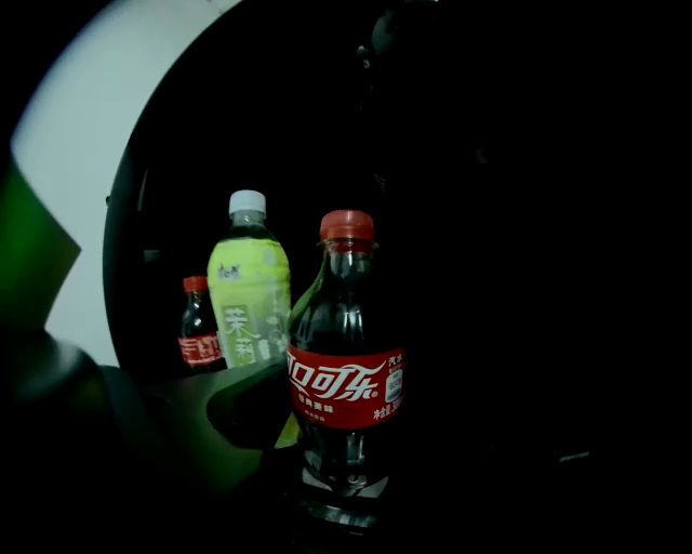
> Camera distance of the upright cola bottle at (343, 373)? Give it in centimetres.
The depth is 5.7 centimetres.
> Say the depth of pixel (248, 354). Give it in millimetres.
Approximately 92 millimetres.
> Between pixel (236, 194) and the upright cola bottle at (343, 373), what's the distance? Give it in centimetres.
Straight line: 13.9 centimetres.
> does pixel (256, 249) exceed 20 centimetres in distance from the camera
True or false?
False.
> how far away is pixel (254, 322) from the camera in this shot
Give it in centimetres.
That's 9.4 centimetres.
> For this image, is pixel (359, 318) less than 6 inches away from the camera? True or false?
True.
